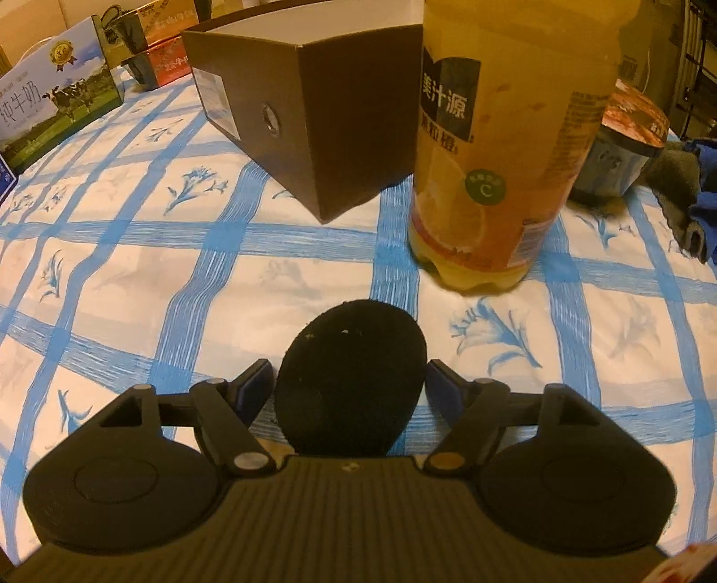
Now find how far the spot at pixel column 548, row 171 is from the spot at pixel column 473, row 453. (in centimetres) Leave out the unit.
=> 10.9
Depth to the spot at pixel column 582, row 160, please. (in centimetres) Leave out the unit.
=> 11.1
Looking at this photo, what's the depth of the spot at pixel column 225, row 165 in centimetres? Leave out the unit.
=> 26.9
